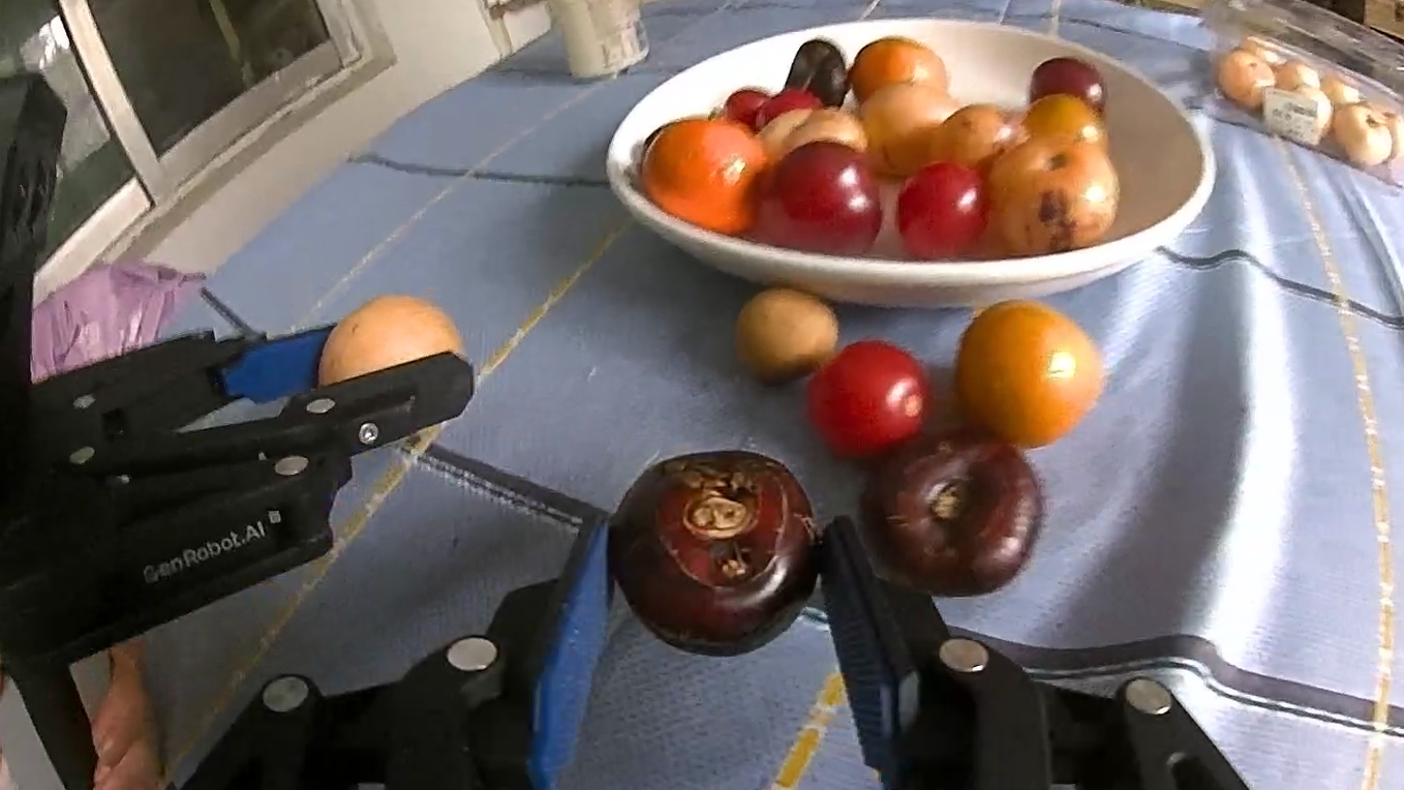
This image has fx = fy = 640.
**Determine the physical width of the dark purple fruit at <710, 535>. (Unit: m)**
0.036m

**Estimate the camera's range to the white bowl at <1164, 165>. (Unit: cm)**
19.6cm

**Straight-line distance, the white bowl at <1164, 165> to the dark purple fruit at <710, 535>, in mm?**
229mm

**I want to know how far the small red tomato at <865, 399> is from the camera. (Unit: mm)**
147mm

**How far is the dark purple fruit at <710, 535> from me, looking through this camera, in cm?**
10.8cm

